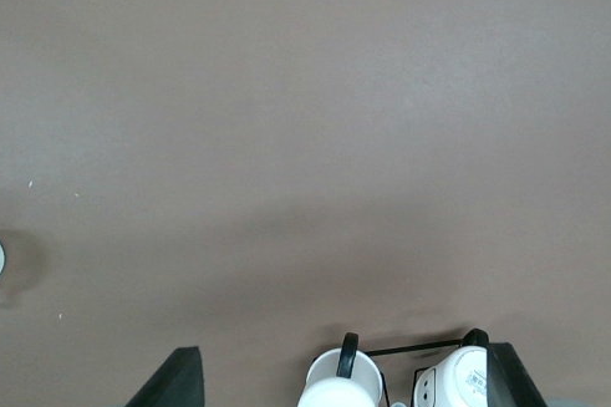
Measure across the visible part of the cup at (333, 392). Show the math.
Physical span ≈ 8.0 cm
Edges: (306, 385), (378, 406)
Apparent span = √((378 − 306)² + (406 − 385)²) = 75 px
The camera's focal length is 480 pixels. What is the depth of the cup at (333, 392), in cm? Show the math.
Depth = focal length × physical span / apparent span = 480 × 8.0 / 75 = 51.2 cm
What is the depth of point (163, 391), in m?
0.122
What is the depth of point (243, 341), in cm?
65.5
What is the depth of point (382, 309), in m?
0.646
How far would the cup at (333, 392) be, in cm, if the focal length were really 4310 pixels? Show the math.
Depth = focal length × physical span / apparent span = 4310 × 8.0 / 75 = 459.7 cm
